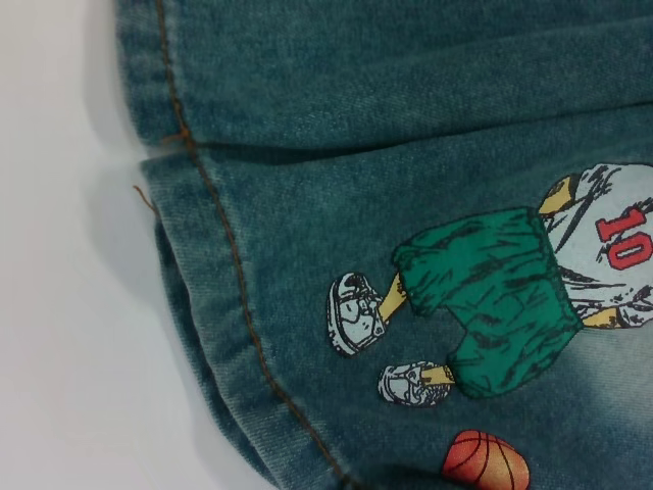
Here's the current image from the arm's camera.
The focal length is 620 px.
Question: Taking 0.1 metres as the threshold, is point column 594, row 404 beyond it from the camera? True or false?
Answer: true

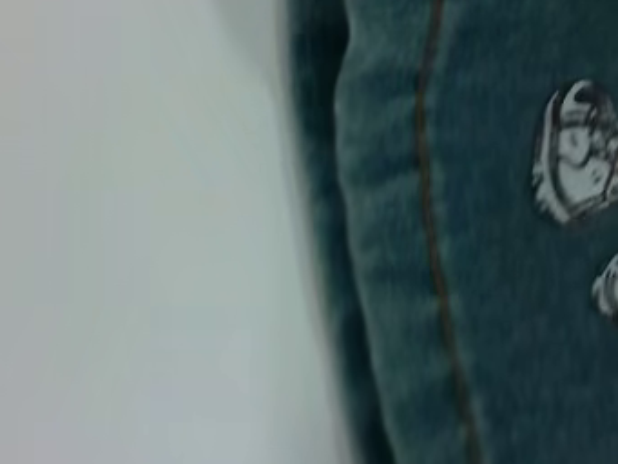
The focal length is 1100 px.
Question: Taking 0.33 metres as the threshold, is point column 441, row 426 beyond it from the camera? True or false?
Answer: false

